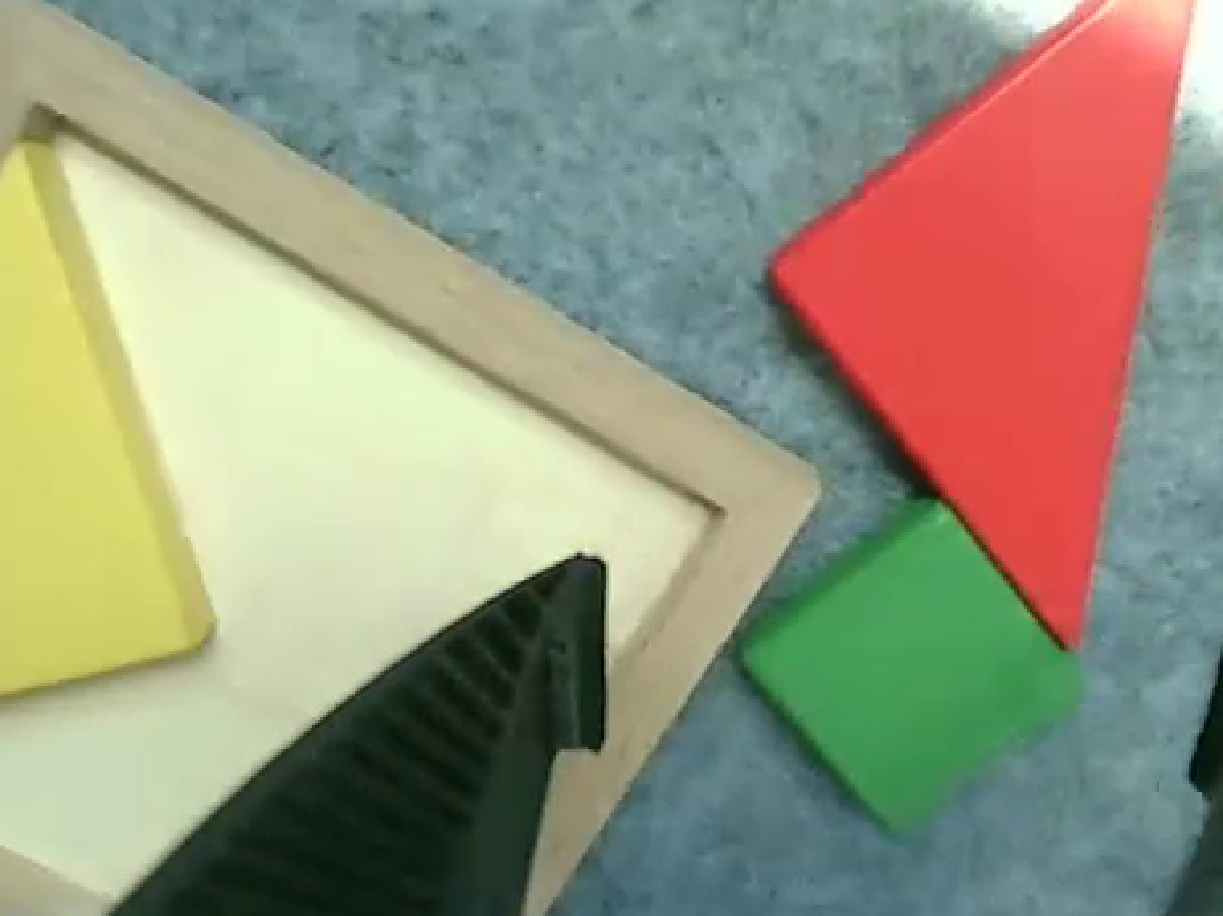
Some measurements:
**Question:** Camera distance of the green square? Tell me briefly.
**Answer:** Its depth is about 16.5 cm.

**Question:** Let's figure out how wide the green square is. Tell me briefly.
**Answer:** Something like 3.6 cm.

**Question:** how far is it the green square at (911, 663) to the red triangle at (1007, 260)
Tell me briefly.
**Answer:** Just about 5.7 cm.

